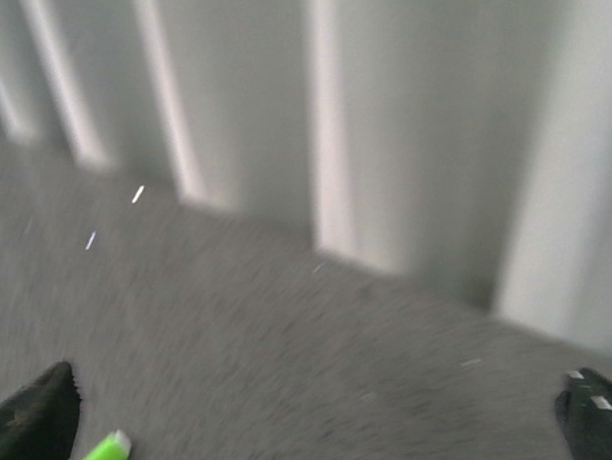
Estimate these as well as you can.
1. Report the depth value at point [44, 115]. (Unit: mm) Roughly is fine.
~629 mm
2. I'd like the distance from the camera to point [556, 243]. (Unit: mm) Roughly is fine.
~340 mm
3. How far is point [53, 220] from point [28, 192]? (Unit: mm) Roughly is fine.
~80 mm
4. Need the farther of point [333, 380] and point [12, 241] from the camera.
Point [12, 241]
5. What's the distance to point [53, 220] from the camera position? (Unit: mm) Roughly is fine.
~552 mm
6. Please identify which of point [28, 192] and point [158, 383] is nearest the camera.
Point [158, 383]
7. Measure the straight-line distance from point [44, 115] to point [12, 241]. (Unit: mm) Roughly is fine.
~175 mm
